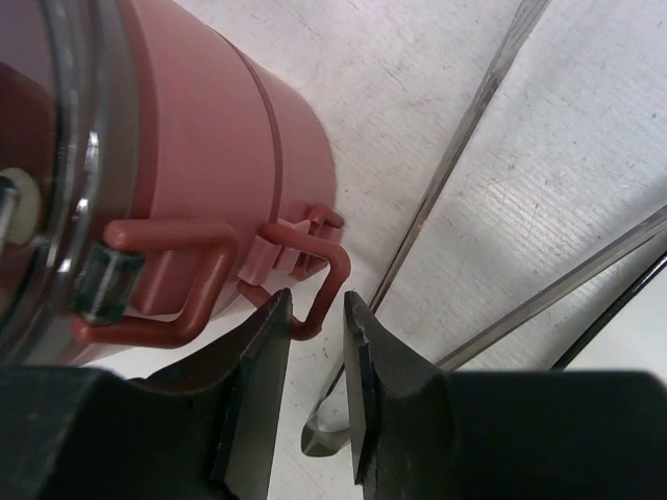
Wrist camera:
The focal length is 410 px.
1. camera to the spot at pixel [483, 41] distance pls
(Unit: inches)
Somewhere near 7.6 in.
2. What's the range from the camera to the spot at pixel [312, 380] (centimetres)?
I'd estimate 23.4 cm.
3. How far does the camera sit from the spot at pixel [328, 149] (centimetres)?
It's about 21.8 cm away.
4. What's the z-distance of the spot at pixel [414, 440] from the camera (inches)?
1.8 in, roughly.
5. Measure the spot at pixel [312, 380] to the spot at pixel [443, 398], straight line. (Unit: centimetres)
The distance is about 20.9 cm.
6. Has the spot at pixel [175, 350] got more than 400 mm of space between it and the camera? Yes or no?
no
